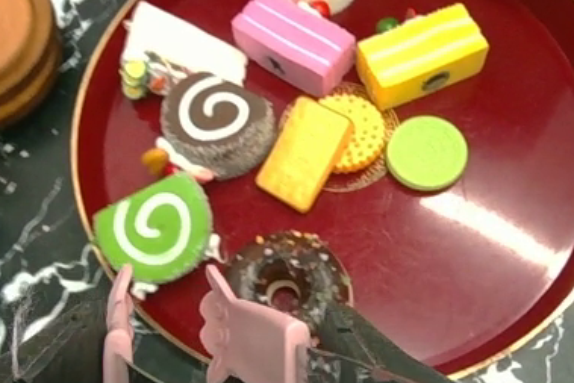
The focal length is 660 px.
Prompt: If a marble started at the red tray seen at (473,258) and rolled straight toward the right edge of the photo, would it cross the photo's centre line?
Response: no

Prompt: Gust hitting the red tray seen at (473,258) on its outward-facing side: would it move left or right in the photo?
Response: left

